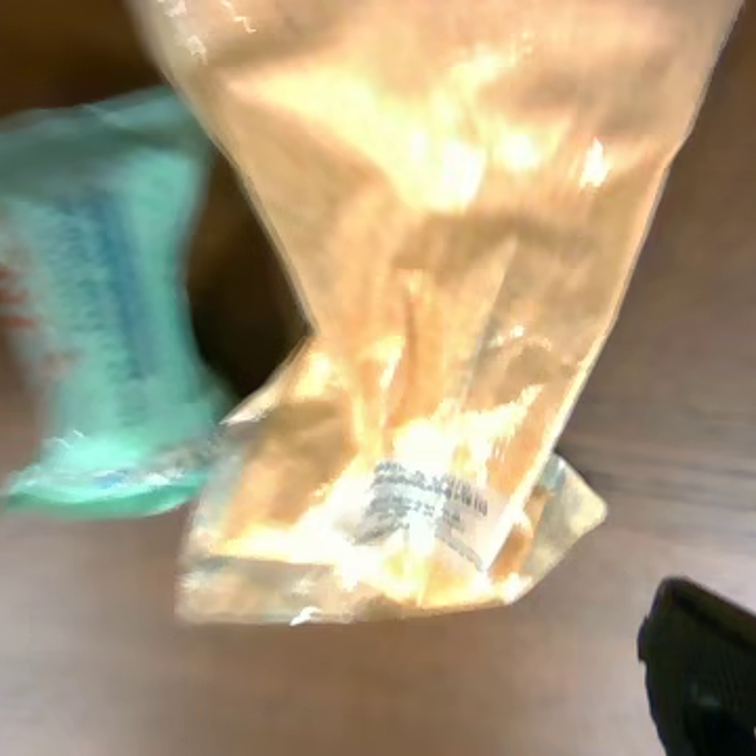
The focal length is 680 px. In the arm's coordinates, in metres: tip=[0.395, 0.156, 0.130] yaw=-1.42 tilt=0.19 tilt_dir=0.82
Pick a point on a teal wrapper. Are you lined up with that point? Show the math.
Teal wrapper: pixel (53, 192)
Spot straight below the gripper: (350, 394)
Error right in the picture ≈ -0.074 m
Error up in the picture ≈ 0.054 m
Picture right, in the arm's axes = (cos(yaw), sin(yaw)) = (cos(-1.42), sin(-1.42)) = (0.150, -0.989)
Picture up, in the arm's axes = (-sin(yaw), cos(yaw)) = (0.989, 0.150)
Move = error right × picture right + error up × picture up = -0.074 × (0.150, -0.989) + 0.054 × (0.989, 0.150) = (0.042, 0.081) m
Goal = tip + move = (0.395, 0.156) + (0.042, 0.081) = (0.437, 0.237) m
Distance to move = √(0.042² + 0.081²) = 0.091 m
Lined up (within 0.02 m)? 0.091 ≥ 0.02, so no
